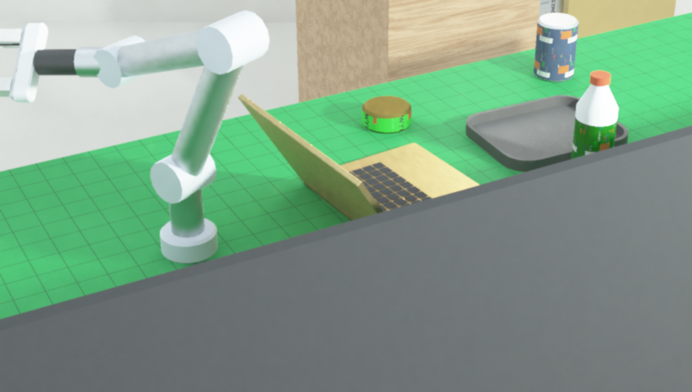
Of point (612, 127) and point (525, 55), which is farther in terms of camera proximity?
point (525, 55)

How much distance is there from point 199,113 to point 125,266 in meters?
0.272

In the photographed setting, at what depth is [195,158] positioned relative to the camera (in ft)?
5.252

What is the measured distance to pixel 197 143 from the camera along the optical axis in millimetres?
1580

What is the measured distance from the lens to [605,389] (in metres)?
1.698

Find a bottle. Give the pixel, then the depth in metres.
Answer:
(595, 118), 1.808 metres

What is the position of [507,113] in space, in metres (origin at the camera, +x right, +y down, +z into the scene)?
(0.280, -0.143, 2.074)

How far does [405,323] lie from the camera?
1.452 meters

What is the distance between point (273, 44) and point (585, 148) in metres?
2.629

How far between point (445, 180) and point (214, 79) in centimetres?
49.7

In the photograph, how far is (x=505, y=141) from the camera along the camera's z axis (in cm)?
199.6

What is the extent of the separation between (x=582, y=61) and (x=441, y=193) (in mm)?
613

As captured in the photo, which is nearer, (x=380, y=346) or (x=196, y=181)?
(x=380, y=346)

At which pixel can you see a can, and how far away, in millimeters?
[556, 47], 2172 millimeters

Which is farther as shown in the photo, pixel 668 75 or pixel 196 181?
pixel 668 75

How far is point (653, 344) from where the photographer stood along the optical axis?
1.706 metres

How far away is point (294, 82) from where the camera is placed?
4.049 m

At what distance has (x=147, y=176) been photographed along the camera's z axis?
1907mm

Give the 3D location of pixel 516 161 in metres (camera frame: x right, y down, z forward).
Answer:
(0.271, -0.055, 1.905)
